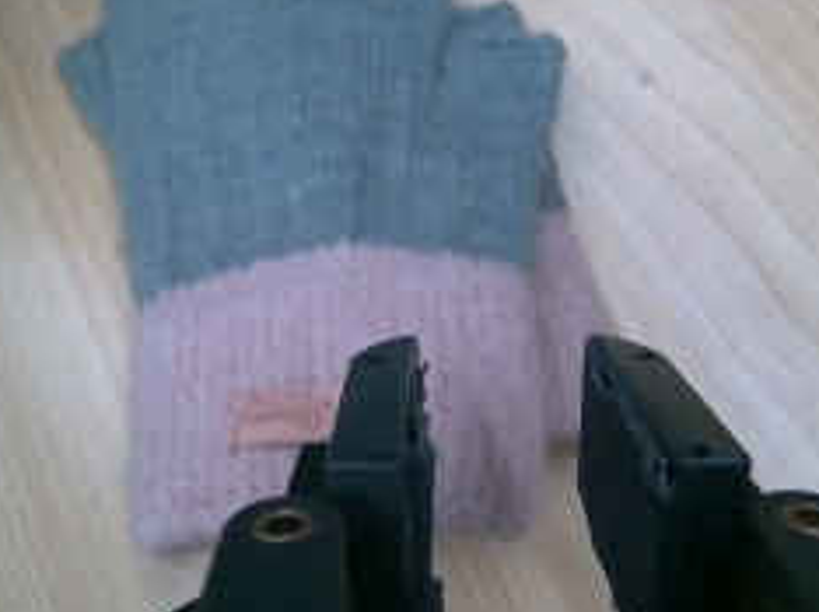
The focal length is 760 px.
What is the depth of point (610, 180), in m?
0.187
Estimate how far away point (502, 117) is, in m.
0.182
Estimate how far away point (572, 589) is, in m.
0.162
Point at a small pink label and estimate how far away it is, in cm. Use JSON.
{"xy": [281, 417], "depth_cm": 16.1}
